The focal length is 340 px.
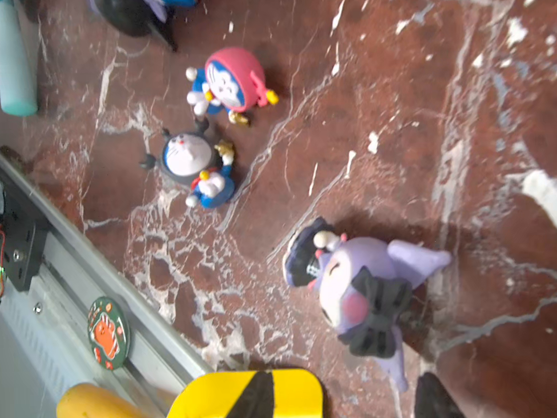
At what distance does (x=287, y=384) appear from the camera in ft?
0.562

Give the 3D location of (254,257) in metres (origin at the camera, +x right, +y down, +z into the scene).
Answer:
(-0.012, 0.025, 0.195)

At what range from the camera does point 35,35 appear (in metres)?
0.383

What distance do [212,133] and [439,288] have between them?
0.508 feet

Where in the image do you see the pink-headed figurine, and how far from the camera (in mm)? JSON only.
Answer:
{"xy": [229, 79], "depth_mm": 171}

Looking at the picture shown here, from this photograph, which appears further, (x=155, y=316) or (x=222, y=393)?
(x=155, y=316)

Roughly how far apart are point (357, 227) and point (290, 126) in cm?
6.3

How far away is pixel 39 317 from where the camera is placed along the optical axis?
13.83 inches

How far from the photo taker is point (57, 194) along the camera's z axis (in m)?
0.348

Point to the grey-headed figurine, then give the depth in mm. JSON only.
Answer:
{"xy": [193, 165], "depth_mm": 194}

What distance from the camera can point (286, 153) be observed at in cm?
18.1

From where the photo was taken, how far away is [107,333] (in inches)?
10.67

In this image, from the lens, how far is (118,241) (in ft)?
0.925

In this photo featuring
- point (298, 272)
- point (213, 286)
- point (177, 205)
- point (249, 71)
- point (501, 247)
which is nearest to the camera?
point (501, 247)

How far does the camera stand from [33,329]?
1.179 ft

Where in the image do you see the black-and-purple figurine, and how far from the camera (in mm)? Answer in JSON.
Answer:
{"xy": [125, 3], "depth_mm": 227}

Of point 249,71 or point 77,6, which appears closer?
point 249,71

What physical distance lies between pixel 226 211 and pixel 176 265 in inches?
2.21

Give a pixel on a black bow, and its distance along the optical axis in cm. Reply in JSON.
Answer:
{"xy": [365, 290], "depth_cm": 11.7}

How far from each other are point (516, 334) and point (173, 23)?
0.261 metres

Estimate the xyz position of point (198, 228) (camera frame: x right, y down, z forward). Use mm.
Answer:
(-47, 11, 225)
